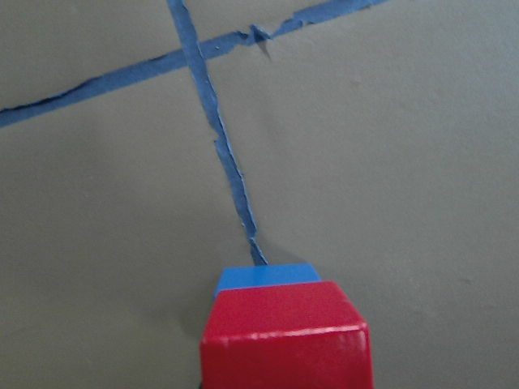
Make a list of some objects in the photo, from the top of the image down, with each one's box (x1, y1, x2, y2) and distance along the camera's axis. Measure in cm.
1. blue tape: [167, 0, 268, 265]; 20.7 cm
2. blue tape: [0, 50, 187, 127]; 20.7 cm

